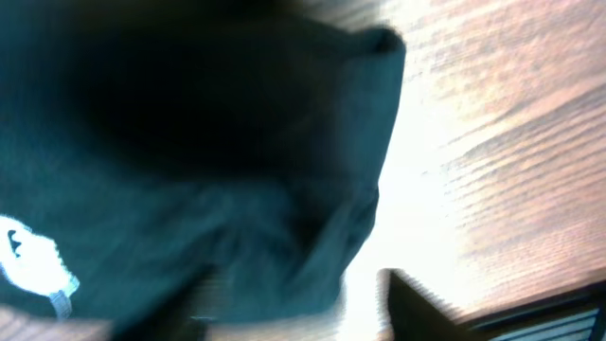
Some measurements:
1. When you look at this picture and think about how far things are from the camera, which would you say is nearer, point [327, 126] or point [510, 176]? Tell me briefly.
point [327, 126]
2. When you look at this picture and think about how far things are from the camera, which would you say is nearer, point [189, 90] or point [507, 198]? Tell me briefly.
point [189, 90]
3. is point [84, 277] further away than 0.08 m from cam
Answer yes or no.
Yes.
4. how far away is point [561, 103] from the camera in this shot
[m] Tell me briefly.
About 0.164 m.
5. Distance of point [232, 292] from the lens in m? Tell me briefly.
Maybe 0.168 m.
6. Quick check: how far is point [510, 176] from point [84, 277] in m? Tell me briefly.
Roughly 0.250 m in a straight line.
